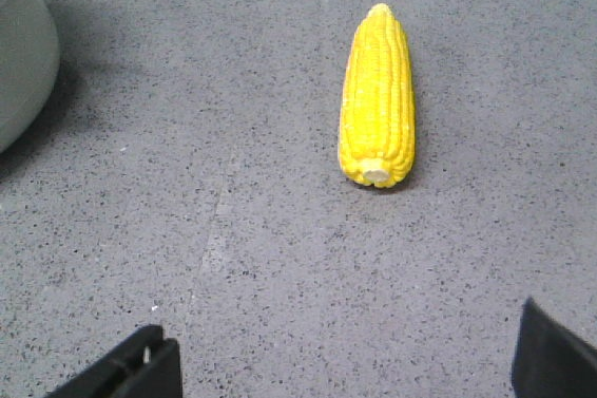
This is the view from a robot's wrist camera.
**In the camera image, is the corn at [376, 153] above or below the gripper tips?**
The corn at [376, 153] appears above the gripper tips in the camera image.

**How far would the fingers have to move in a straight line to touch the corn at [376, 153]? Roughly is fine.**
The gap is 23 cm.

